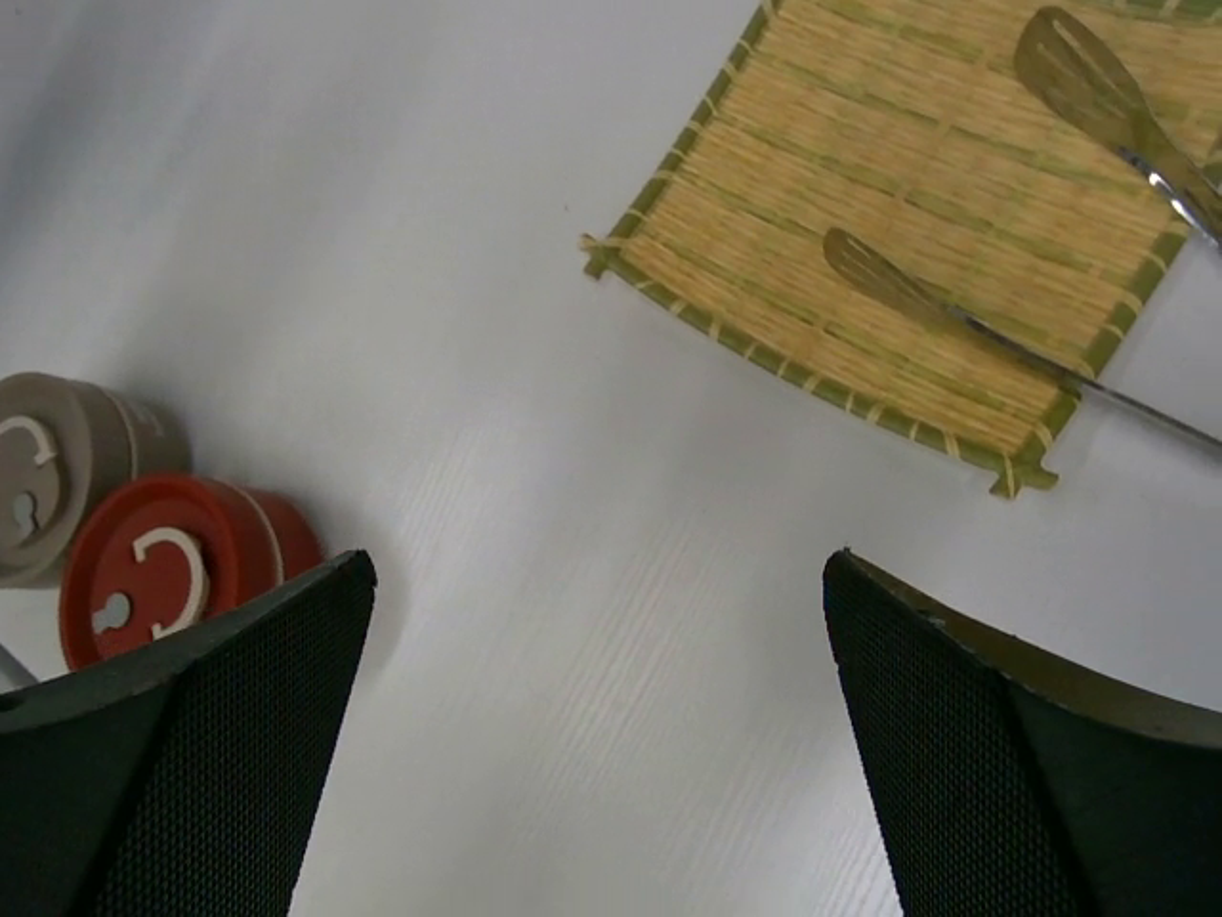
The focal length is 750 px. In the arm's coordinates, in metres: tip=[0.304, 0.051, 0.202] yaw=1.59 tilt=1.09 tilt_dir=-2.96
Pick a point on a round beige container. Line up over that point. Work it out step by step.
Round beige container: at (79, 440)
Where the gripper would land: (723, 593)
Gap right in the image ≈ -0.325 m
Gap up in the image ≈ 0.078 m
Image right, in the arm's axes = (cos(yaw), sin(yaw)) = (cos(1.59), sin(1.59)) = (-0.019, 1.000)
Image up, in the arm's axes = (-sin(yaw), cos(yaw)) = (-1.000, -0.019)
Move = gap right × image right + gap up × image up = -0.325 × (-0.019, 1.000) + 0.078 × (-1.000, -0.019) = (-0.072, -0.326) m
Target = tip + move = (0.304, 0.051) + (-0.072, -0.326) = (0.232, -0.275) m
Length of the move = √((-0.072)² + (-0.326)²) = 0.334 m
Already lined up (within 0.02 m)? 0.334 ≥ 0.02, so no
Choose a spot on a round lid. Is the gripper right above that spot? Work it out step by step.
Round lid: at (159, 553)
Where the gripper would land: (723, 593)
Gap right in the image ≈ -0.259 m
Gap up in the image ≈ 0.018 m
Image right, in the arm's axes = (cos(yaw), sin(yaw)) = (cos(1.59), sin(1.59)) = (-0.019, 1.000)
Image up, in the arm's axes = (-sin(yaw), cos(yaw)) = (-1.000, -0.019)
Move = gap right × image right + gap up × image up = -0.259 × (-0.019, 1.000) + 0.018 × (-1.000, -0.019) = (-0.013, -0.259) m
Target = tip + move = (0.304, 0.051) + (-0.013, -0.259) = (0.291, -0.208) m
Length of the move = √((-0.013)² + (-0.259)²) = 0.259 m
Lined up (within 0.02 m)? 0.259 ≥ 0.02, so no
